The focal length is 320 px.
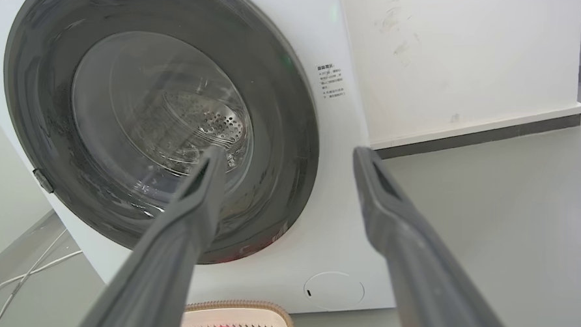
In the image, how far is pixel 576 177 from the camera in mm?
831

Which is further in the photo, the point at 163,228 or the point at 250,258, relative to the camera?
the point at 250,258

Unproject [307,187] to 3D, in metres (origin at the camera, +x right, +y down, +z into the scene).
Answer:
(0.022, 0.033, 0.460)

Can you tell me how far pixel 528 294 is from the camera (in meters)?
0.621

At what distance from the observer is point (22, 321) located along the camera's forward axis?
933 mm

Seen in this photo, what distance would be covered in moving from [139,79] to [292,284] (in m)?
0.463

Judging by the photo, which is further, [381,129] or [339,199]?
[381,129]

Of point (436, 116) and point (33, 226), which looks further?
point (33, 226)

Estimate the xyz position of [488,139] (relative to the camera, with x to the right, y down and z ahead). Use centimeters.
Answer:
(65.1, -8.0, 106.0)

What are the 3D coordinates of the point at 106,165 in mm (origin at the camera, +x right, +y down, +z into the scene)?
(-330, 2, 566)

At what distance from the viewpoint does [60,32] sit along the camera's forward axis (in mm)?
411

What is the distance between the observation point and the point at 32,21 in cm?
39.8

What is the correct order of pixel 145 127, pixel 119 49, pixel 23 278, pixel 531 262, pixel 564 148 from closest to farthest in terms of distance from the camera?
pixel 119 49, pixel 145 127, pixel 531 262, pixel 564 148, pixel 23 278

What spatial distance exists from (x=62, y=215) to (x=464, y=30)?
1.103 metres

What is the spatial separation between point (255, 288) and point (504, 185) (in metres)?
0.712

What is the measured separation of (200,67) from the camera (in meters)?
0.457

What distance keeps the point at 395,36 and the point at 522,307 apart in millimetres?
730

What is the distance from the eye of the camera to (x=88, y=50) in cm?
45.0

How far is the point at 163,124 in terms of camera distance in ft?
1.749

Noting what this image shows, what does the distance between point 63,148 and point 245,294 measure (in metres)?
0.434

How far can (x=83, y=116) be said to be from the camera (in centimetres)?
52.6

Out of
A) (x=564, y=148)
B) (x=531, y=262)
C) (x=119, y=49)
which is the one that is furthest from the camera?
(x=564, y=148)

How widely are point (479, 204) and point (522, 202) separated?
0.096m
